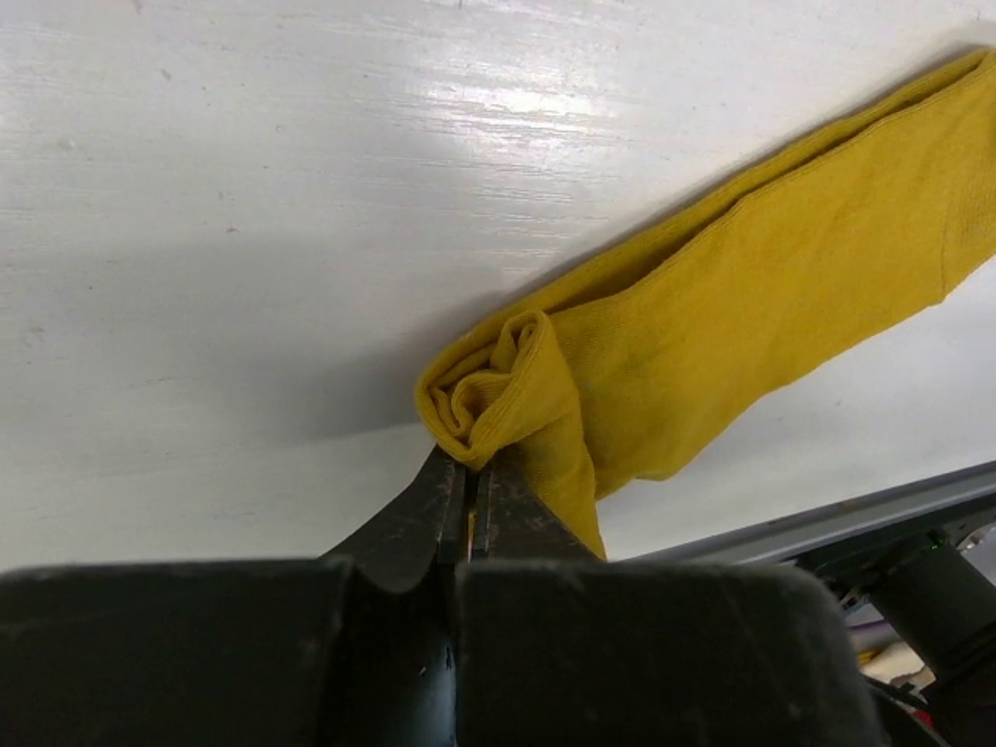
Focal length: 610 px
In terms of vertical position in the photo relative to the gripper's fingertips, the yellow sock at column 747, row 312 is further up.
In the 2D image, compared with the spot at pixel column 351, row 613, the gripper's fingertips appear higher.
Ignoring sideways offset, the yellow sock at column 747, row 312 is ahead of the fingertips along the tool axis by 1.5in.
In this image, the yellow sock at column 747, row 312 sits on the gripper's right.
